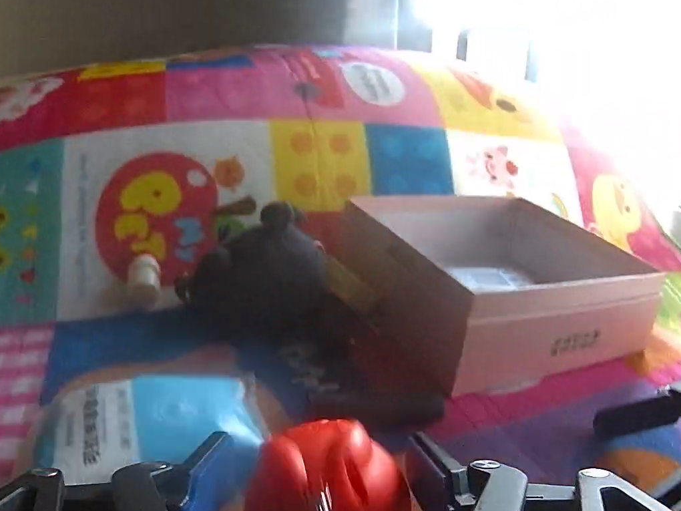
Would a ruler show the black plush toy located at (261, 282) as wider than 120 millimeters? (yes/no) No.
If you measured straight from the black plush toy located at (261, 282) to the red toy located at (328, 502) with a ruler, what would you get (millimeters)? 220
